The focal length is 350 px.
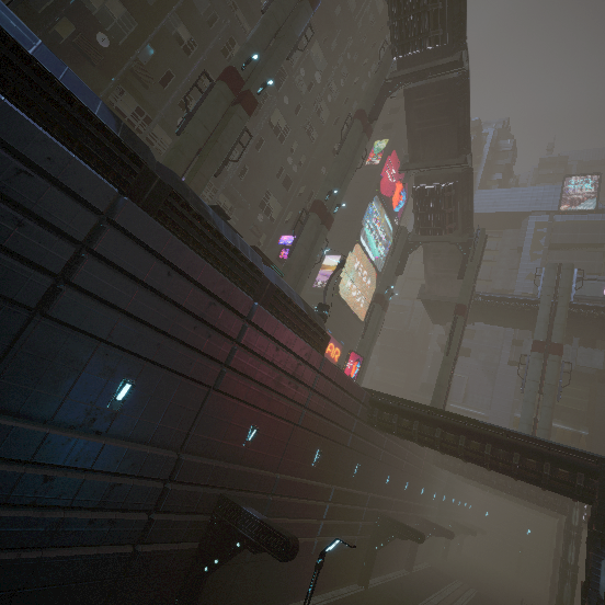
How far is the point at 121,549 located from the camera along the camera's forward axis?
10.8 m

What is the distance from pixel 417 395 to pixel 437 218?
26494 millimetres

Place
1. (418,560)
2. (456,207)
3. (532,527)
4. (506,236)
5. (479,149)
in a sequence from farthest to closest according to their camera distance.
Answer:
(479,149) → (532,527) → (506,236) → (418,560) → (456,207)

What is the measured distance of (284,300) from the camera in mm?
16163

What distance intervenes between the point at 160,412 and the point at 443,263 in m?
31.6

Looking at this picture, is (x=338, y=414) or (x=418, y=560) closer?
(x=338, y=414)

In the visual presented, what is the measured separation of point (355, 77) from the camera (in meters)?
36.6

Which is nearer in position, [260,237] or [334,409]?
[334,409]

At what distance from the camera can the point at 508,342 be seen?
43.7 meters

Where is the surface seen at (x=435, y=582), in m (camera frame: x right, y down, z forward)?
(13.09, 27.40, 33.75)

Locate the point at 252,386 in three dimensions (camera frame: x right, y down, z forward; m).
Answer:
(-1.99, 3.39, 14.31)

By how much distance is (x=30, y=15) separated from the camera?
1529cm

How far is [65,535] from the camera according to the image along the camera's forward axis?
9.47 meters

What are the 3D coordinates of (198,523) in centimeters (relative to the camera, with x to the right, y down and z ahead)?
(-374, 803, 1294)

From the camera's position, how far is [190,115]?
15.9 metres

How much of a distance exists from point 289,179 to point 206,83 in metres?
9.94

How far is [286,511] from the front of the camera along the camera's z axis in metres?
17.2

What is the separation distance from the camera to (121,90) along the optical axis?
20654 mm

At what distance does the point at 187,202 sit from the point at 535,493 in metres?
38.6

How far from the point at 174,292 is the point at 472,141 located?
276 ft

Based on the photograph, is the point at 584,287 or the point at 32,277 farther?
the point at 584,287

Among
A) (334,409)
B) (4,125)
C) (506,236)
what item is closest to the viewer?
(4,125)

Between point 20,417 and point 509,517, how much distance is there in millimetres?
76997
